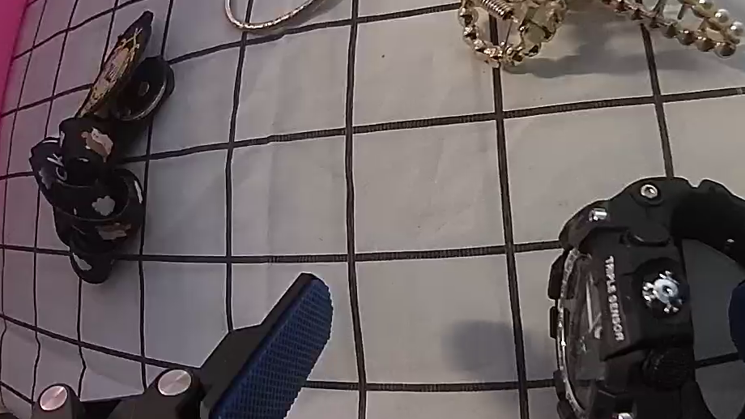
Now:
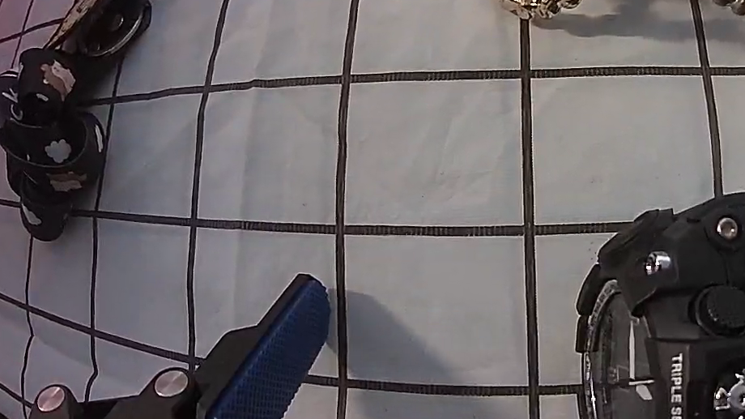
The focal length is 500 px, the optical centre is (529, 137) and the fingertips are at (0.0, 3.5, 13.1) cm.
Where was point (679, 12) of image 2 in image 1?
[633, 46]
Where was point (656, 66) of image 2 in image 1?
[612, 99]
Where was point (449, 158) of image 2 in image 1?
[438, 192]
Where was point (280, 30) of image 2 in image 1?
[289, 92]
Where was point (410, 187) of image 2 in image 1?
[407, 219]
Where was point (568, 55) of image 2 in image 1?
[535, 95]
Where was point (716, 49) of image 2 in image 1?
[667, 77]
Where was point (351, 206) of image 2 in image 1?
[360, 238]
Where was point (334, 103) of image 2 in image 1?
[341, 151]
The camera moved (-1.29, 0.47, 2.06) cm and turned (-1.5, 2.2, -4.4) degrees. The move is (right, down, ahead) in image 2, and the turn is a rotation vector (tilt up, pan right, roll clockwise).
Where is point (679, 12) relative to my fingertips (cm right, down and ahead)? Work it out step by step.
Match in image 1: (633, 46)
Lens distortion: too large to triangulate
Estimated depth ≈ 12.8 cm
Right of the camera ≈ 4.1 cm
Down from the camera ≈ -3.4 cm
From the fingertips = (right, down, depth) − fingertips = (4.1, -3.4, 12.8) − (0.0, 3.5, 13.1) = (4.1, -6.9, -0.3) cm
Is that point where the fingertips would close? no
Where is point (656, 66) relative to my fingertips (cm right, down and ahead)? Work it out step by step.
Match in image 1: (612, 99)
Lens distortion: small
With the camera's turn undone = (612, 99) rotated by (1.5, -2.2, 4.4) degrees = (596, 92)
Shift in x = 596 − 656 = -60 px
Pixels from centre = 596 − 529 = 67 px
Depth = (focal length × move right − pixels from centre × move ahead) ÷ shift = (500 × (-1.29) − 67 × 2.06) ÷ (-60) = (-645 − 138.02) ÷ (-60) = -783.02 ÷ (-60) = 13.1 cm
Right of the camera = (x − centre x) × depth ÷ focal length = (656 − 529) × 13.1 ÷ 500 = 3.3 cm
Down from the camera = (y − centre y) × depth ÷ focal length = (66 − 137) × 13.1 ÷ 500 = -1.9 cm
From the fingertips = (right, down, depth) − fingertips = (3.3, -1.9, 13.1) − (0.0, 3.5, 13.1) = (3.3, -5.4, 0.0) cm
Is that point where the fingertips would close? no
